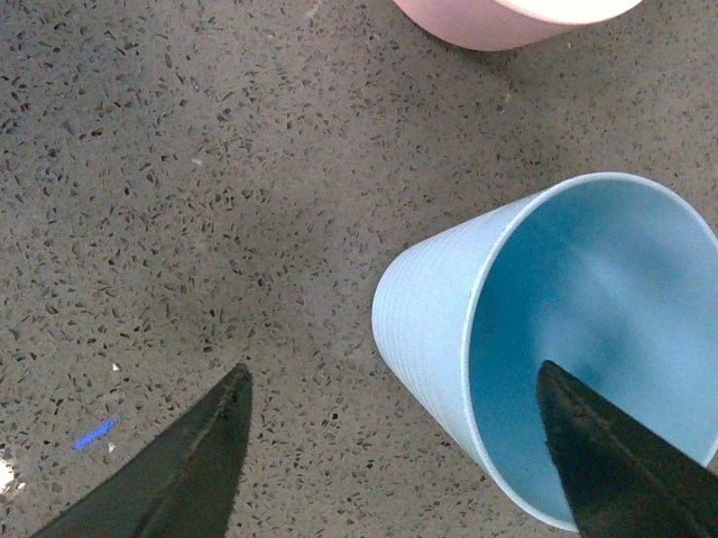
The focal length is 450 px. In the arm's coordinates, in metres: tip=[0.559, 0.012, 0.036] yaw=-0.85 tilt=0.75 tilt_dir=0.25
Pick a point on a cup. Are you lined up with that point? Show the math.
Cup: at (589, 275)
Where the gripper would land, going straight down: (394, 374)
Offset right in the image ≈ 0.067 m
Offset up in the image ≈ 0.028 m
Image right, in the arm's axes = (cos(yaw), sin(yaw)) = (cos(-0.85), sin(-0.85)) = (0.660, -0.751)
Image up, in the arm's axes = (-sin(yaw), cos(yaw)) = (0.751, 0.660)
Move = offset right · image right + offset up · image up = 0.067 · (0.660, -0.751) + 0.028 · (0.751, 0.660) = (0.065, -0.032) m
Target = tip + move = (0.559, 0.012) + (0.065, -0.032) = (0.624, -0.020) m
Distance to move = √(0.065² + (-0.032)²) = 0.072 m
Lined up (within 0.02 m)? 0.072 ≥ 0.02, so no
